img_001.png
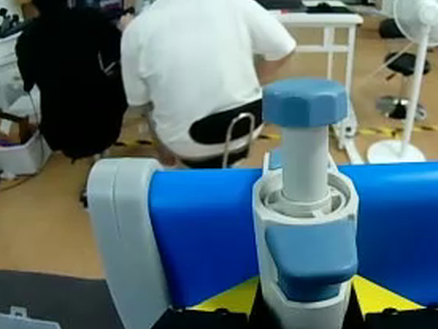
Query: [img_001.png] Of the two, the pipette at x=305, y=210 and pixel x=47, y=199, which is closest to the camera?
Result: The pipette at x=305, y=210 is closer to the camera.
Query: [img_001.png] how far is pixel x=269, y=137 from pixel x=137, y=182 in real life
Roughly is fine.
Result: 2.0 m or so.
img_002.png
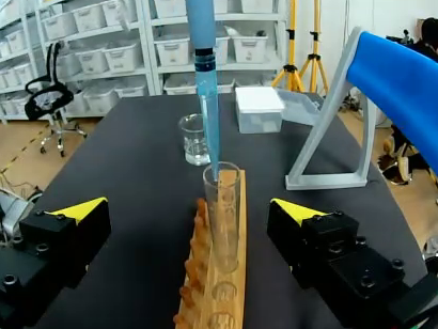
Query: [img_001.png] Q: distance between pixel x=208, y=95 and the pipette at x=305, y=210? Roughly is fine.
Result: Estimated: 1.0 m.
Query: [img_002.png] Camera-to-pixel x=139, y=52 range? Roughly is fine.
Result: Its depth is about 1.7 m.
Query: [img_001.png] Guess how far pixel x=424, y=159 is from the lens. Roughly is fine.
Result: Pixel x=424, y=159 sits about 1.6 m away.
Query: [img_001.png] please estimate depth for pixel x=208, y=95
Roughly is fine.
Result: Its depth is about 1.0 m.
